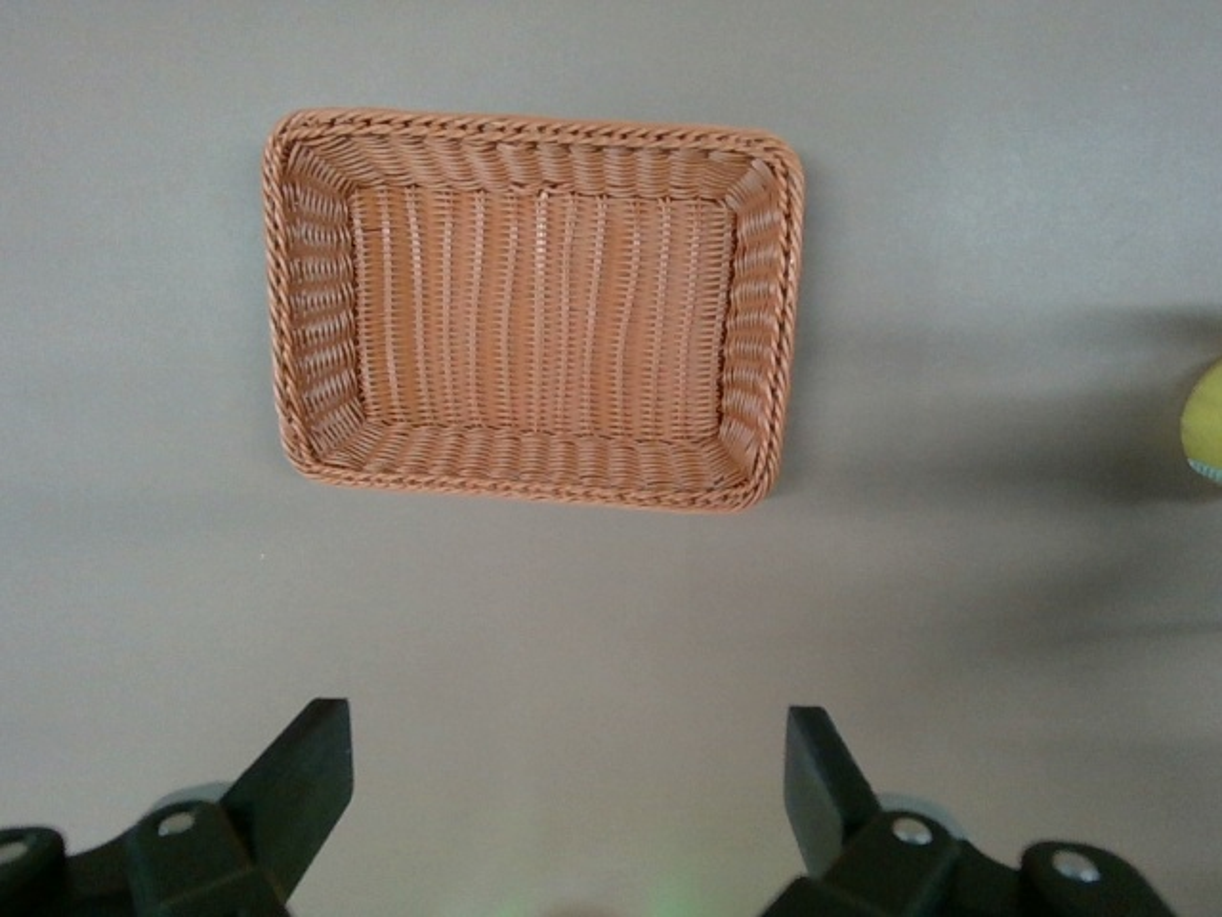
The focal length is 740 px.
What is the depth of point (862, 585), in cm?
58.0
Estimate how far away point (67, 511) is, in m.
0.596
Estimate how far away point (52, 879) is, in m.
0.099
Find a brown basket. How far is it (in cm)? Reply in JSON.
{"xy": [527, 306], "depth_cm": 53.8}
